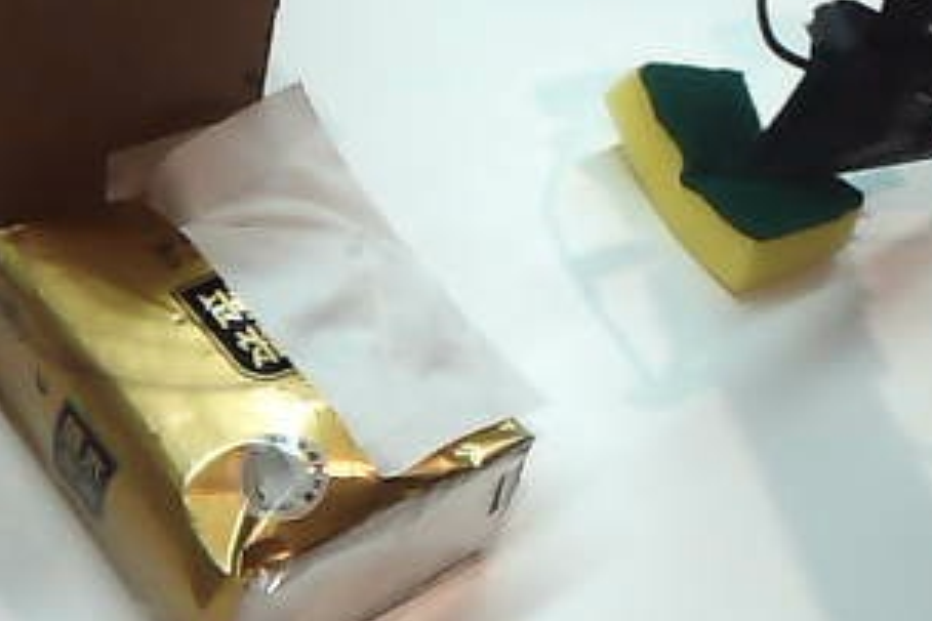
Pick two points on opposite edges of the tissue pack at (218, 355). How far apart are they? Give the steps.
Actual span ≈ 13.9 cm
Edge pixels: (113, 207), (395, 602)
Span in the image = sqrt((395 - 113)^2 + (602 - 207)^2) = 485 px
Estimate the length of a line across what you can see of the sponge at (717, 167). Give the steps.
Actual span ≈ 10.8 cm
Edge pixels: (628, 77), (812, 262)
Span in the image = sqrt((812 - 628)^2 + (262 - 77)^2) = 261 px
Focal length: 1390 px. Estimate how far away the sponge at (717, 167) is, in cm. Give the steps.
Depth = focal length * actual span / span in the image = 1390 * 10.8 / 261 = 57.5 cm
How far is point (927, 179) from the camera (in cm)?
65.7
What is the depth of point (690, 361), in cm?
52.0
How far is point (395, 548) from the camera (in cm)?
38.0
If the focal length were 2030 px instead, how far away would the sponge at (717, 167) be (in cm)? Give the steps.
Depth = focal length * actual span / span in the image = 2030 * 10.8 / 261 = 84.0 cm
